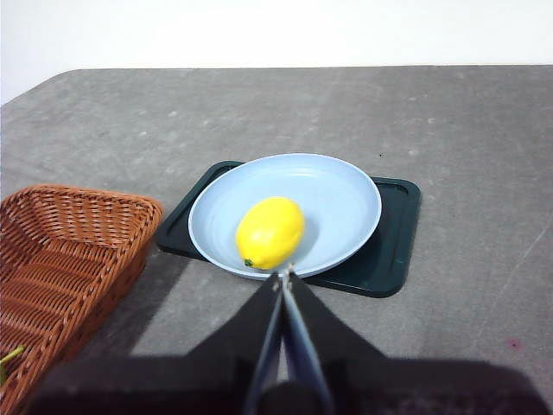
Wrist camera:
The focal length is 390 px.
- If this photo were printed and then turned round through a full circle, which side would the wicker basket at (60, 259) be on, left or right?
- left
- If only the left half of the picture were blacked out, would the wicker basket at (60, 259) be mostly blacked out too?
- yes
